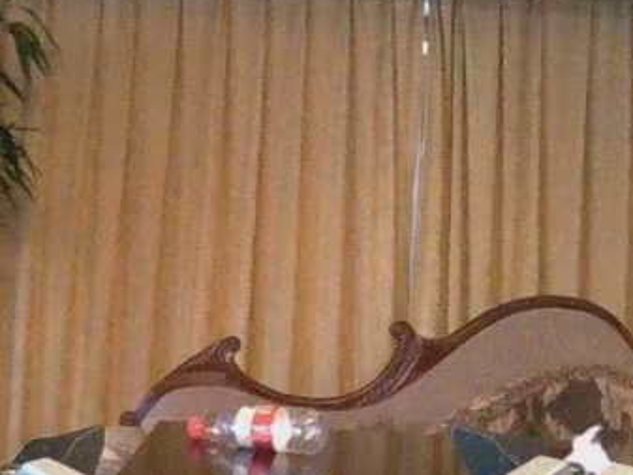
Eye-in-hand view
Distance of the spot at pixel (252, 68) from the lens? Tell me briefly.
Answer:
The spot at pixel (252, 68) appears at a camera distance of 2987 millimeters.
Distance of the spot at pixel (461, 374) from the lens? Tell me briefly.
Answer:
The spot at pixel (461, 374) appears at a camera distance of 2396 millimeters.
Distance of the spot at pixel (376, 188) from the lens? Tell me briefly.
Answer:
The spot at pixel (376, 188) appears at a camera distance of 2984 millimeters.
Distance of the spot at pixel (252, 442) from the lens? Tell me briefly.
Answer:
The spot at pixel (252, 442) appears at a camera distance of 1008 millimeters.
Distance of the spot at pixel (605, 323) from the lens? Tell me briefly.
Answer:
The spot at pixel (605, 323) appears at a camera distance of 2482 millimeters.
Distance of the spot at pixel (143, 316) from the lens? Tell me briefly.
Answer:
The spot at pixel (143, 316) appears at a camera distance of 2858 millimeters.
